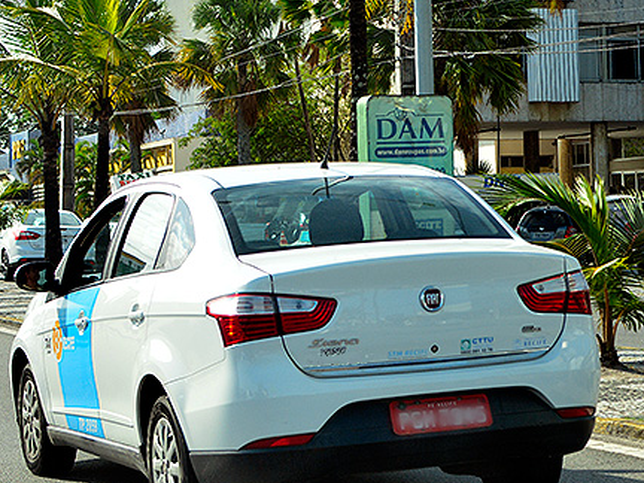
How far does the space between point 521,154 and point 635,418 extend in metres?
45.7

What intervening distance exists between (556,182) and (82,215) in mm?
43238

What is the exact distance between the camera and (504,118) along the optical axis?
4334 cm

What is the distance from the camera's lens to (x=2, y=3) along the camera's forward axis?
2491cm

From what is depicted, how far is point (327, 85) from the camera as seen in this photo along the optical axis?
46221 mm

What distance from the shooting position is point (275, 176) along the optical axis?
20.0 ft

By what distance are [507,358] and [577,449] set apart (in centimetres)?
54

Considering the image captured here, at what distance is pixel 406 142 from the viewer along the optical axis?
476 inches

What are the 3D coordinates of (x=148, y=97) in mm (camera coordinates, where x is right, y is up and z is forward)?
(-5747, 4760, 42396)

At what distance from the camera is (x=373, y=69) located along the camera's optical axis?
1296 inches

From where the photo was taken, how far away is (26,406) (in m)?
7.59

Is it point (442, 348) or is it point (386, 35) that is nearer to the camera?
point (442, 348)

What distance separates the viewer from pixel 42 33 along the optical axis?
2325 cm

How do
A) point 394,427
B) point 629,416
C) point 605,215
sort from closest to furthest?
point 394,427
point 629,416
point 605,215

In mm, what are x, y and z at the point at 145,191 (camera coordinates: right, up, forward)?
(-897, 254, 6507)

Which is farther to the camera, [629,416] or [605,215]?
[605,215]

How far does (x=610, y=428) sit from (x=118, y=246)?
3.47 m

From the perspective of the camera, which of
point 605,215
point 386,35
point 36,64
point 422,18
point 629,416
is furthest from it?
point 386,35

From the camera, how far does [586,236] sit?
417 inches

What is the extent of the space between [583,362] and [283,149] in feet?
145

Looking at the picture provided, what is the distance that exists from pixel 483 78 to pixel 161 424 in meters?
25.7

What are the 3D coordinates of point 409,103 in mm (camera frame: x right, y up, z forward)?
(823, 1301, 12109)
